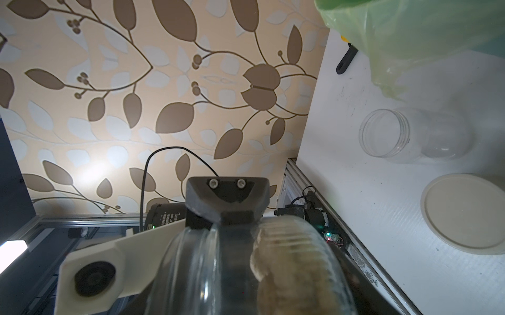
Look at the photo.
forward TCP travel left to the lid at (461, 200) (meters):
0.093
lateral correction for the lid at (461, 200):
right
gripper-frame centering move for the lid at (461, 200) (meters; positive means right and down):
0.227, 0.043
